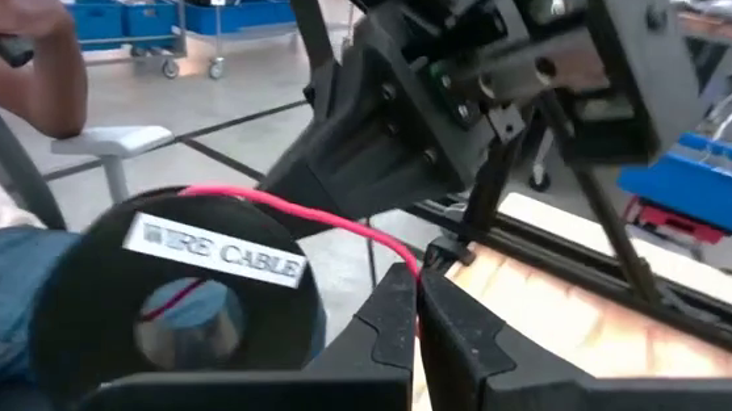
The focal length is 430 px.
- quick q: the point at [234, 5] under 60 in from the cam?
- No.
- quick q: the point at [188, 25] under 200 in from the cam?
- Yes.
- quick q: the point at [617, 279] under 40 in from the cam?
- Yes.
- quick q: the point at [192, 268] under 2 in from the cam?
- No.
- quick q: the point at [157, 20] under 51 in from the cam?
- No.
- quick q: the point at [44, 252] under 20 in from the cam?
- No.
